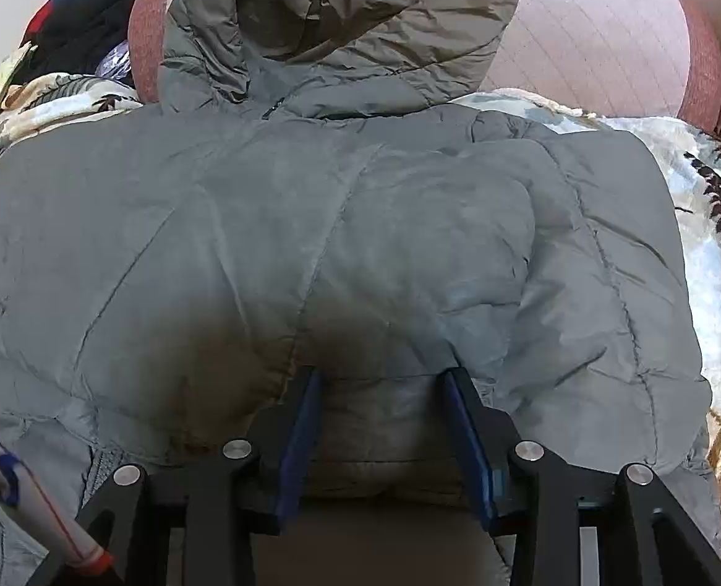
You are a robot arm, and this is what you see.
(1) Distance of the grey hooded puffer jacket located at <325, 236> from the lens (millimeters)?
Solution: 127 mm.
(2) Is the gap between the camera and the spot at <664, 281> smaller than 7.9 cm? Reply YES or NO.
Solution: NO.
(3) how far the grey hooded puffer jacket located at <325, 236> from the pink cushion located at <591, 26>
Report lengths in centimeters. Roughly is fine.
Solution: 38 cm.
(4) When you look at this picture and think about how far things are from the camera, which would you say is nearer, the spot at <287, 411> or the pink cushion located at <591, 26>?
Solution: The spot at <287, 411>.
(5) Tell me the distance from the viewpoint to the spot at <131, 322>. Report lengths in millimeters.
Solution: 114 mm.
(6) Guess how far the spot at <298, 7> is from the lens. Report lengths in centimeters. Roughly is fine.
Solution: 26 cm.
